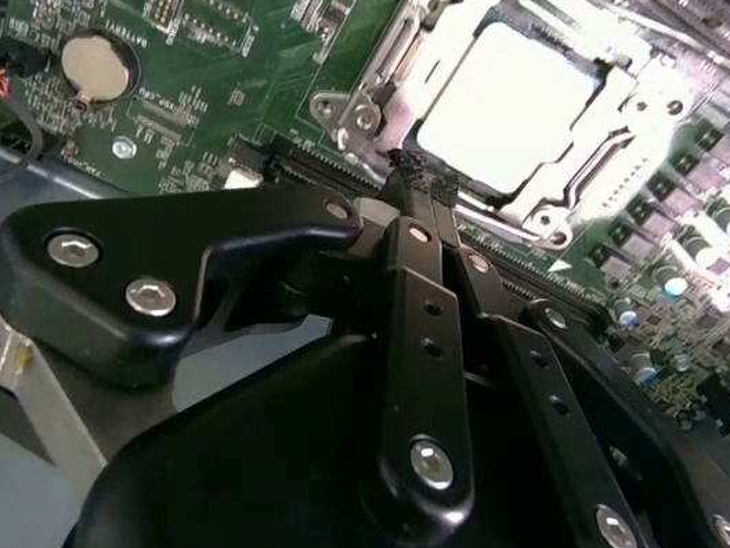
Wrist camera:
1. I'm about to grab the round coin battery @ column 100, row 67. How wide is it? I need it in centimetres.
2.2
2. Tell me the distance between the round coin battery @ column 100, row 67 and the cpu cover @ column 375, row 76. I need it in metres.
0.083
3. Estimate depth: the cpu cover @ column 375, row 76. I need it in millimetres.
163
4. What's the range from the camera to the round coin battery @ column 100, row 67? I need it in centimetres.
16.4
